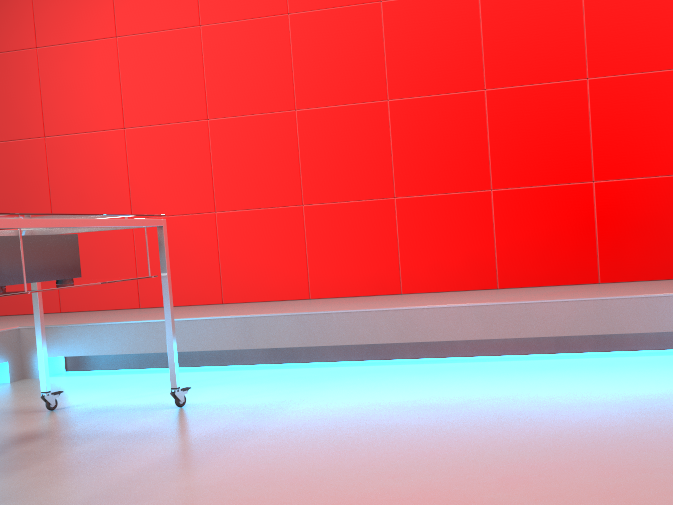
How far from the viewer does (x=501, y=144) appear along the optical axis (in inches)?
173

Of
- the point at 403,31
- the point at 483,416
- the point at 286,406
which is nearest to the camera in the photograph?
the point at 483,416

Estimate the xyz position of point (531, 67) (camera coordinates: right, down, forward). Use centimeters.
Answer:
(96, -91, 435)

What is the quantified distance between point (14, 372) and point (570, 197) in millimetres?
2791

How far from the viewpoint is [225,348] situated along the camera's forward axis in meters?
4.01

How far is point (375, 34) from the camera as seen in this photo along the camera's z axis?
457 centimetres

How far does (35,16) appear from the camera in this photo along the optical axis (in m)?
5.13

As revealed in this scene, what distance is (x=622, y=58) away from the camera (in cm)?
422

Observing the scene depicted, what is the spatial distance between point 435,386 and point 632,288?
1.20 meters

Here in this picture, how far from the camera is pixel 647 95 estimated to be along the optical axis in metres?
4.20

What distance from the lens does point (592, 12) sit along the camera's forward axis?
14.0ft

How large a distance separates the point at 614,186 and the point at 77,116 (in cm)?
295

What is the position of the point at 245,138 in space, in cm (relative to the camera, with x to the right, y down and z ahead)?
(-48, -61, 480)

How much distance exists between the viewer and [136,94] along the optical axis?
4972 mm

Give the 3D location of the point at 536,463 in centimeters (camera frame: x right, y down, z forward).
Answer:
(47, 50, 206)

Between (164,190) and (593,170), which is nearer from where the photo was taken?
(593,170)

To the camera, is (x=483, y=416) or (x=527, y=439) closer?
(x=527, y=439)

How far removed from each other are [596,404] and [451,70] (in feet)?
7.48

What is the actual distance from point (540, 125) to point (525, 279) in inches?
30.1

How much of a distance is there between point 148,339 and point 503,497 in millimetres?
2594

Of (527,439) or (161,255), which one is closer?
(527,439)

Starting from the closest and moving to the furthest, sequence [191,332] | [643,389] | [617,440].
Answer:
[617,440] < [643,389] < [191,332]

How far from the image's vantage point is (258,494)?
1999 millimetres
